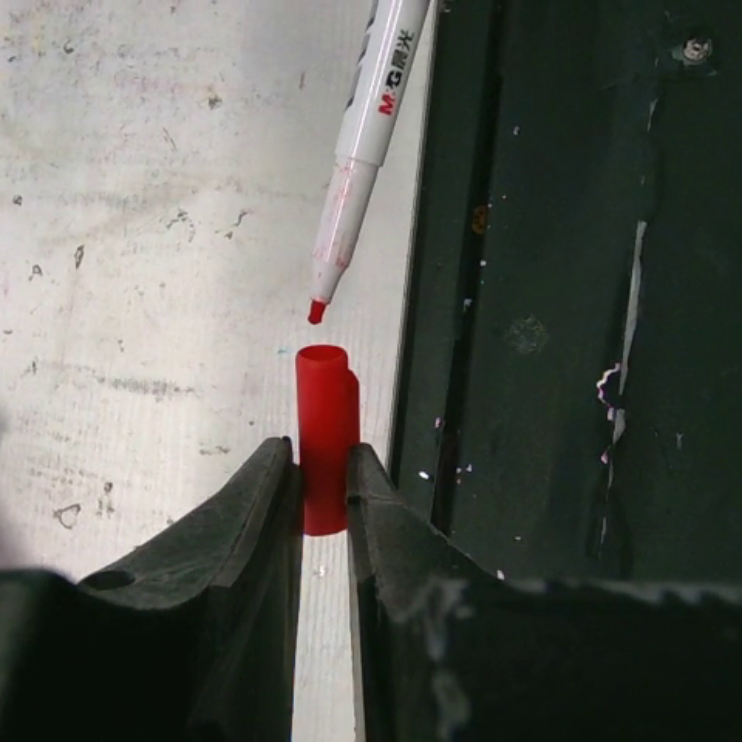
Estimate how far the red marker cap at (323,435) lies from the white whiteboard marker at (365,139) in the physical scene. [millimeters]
59mm
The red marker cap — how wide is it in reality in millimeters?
13mm
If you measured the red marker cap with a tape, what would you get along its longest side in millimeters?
41mm
